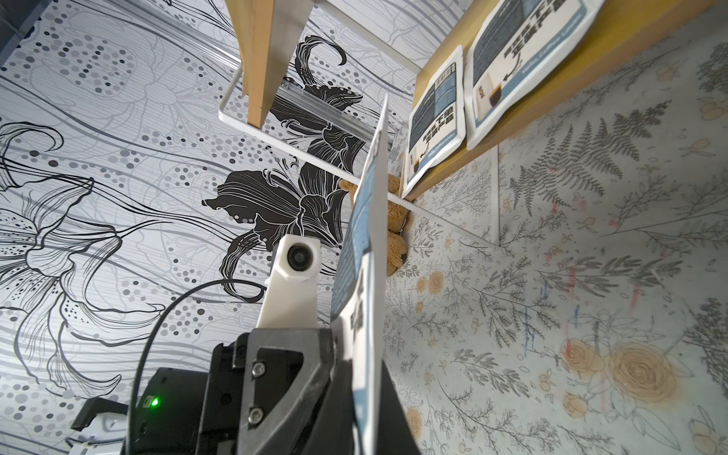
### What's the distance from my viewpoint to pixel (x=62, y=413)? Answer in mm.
~541 mm

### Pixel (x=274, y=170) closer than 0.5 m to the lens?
no

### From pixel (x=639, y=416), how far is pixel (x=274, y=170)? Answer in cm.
~81.2 cm

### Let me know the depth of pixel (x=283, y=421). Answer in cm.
~11.7 cm

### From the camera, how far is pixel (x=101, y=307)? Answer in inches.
~23.0 in

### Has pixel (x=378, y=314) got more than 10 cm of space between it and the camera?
no

